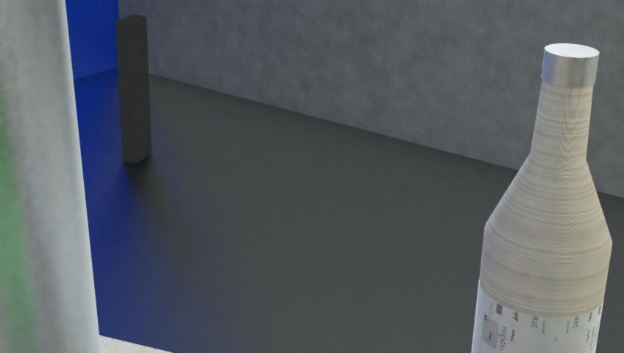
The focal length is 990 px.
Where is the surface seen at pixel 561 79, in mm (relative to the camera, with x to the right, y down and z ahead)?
(139, -54, 550)

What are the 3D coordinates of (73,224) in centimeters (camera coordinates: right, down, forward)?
(-6.1, 1.2, 25.5)

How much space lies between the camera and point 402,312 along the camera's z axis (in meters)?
2.341

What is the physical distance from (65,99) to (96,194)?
2.752 meters

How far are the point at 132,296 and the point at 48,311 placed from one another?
217.3 cm

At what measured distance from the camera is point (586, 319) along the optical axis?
587mm

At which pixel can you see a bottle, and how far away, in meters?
(548, 228), 0.568 meters

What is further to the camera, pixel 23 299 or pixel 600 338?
pixel 600 338

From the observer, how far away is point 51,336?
0.258 meters

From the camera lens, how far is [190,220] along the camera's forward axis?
9.129 ft

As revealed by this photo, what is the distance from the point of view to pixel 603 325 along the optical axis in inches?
91.05

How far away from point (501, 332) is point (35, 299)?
1.314 feet

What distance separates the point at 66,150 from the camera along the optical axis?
0.244 metres

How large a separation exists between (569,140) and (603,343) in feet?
5.899

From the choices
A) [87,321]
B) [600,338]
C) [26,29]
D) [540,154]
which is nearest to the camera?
[26,29]

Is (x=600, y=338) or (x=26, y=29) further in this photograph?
(x=600, y=338)

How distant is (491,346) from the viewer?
0.606 m

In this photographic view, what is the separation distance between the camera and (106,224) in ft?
8.994
